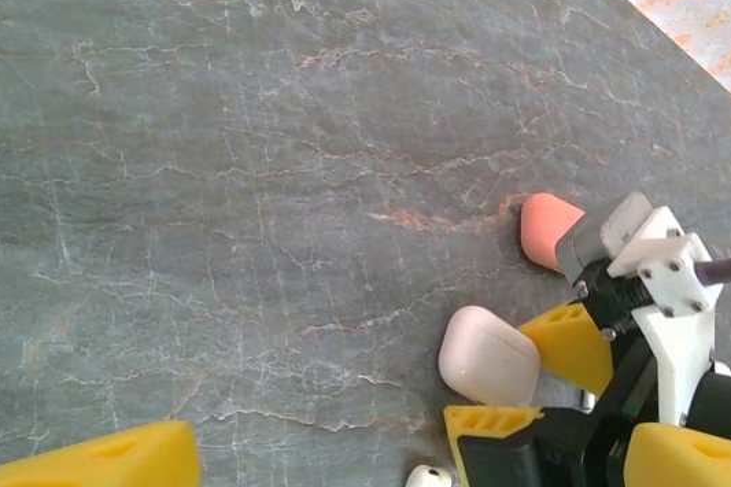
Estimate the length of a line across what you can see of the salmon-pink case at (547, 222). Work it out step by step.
Physical size ≈ 4.3 cm
Opposite edges: (532, 259), (558, 197)
Apparent size = sqrt((558 - 532)^2 + (259 - 197)^2) = 67 px
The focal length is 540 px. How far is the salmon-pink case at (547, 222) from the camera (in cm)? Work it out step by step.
Depth = focal length * physical size / apparent size = 540 * 4.3 / 67 = 34.7 cm
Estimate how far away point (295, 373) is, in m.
0.23
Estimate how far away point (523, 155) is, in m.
0.35
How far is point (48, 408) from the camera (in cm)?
17.4
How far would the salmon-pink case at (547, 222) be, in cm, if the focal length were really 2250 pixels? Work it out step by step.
Depth = focal length * physical size / apparent size = 2250 * 4.3 / 67 = 144.4 cm
